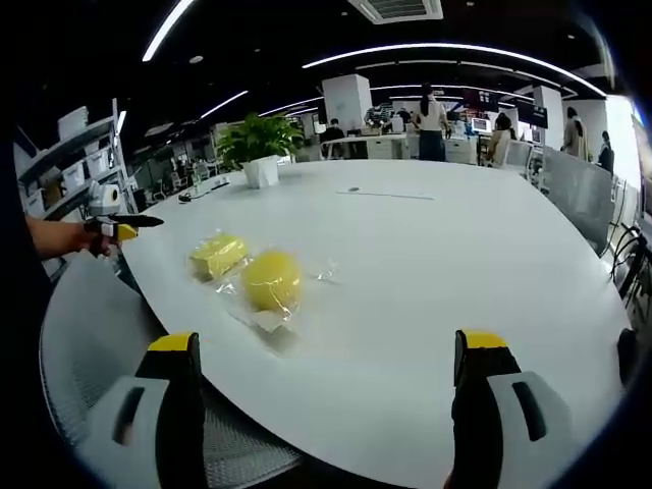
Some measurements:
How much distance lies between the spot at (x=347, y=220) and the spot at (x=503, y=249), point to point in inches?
Around 12.9in
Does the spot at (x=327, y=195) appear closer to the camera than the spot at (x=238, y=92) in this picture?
Yes
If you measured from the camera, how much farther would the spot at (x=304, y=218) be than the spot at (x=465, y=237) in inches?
Around 6.9in
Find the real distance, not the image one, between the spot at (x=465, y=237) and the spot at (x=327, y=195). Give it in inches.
Around 17.2in
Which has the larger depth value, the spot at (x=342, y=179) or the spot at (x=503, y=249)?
The spot at (x=342, y=179)
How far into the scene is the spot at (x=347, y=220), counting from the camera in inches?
Around 18.4in
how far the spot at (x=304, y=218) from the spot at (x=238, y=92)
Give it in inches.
Around 215.1in
